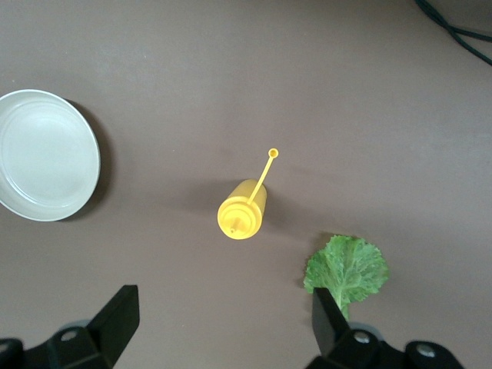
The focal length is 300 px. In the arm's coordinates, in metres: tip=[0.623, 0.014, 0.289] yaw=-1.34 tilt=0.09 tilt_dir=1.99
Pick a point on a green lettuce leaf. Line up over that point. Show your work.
Green lettuce leaf: pixel (350, 267)
Going straight down, the gripper lands at: (248, 226)
Gap right in the picture ≈ 0.139 m
Gap up in the picture ≈ -0.097 m
Picture right, in the arm's axes = (cos(yaw), sin(yaw)) = (cos(-1.34), sin(-1.34)) = (0.229, -0.973)
Picture up, in the arm's axes = (-sin(yaw), cos(yaw)) = (0.973, 0.229)
Move = gap right * picture right + gap up * picture up = 0.139 * (0.229, -0.973) + (-0.097) * (0.973, 0.229) = (-0.063, -0.157) m
Goal = tip + move = (0.623, 0.014) + (-0.063, -0.157) = (0.560, -0.143) m
Distance to move = sqrt((-0.063)^2 + (-0.157)^2) = 0.169 m
Lined up already (within 0.02 m)? 0.169 >= 0.02, so no
